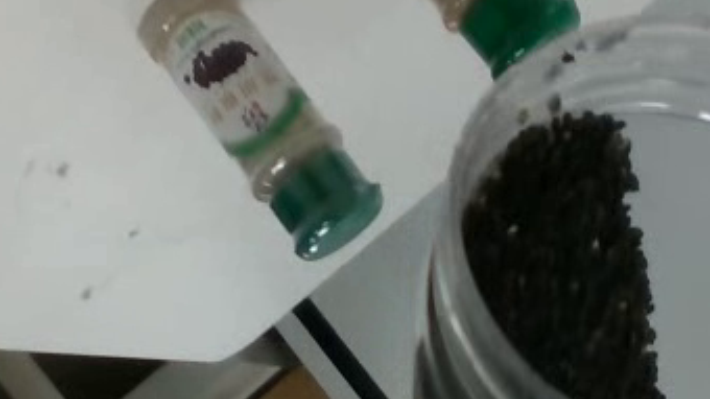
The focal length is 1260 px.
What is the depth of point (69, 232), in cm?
54.9
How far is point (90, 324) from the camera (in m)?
0.657
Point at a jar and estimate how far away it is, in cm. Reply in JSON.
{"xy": [195, 30], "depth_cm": 43.7}
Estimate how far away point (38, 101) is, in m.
0.444
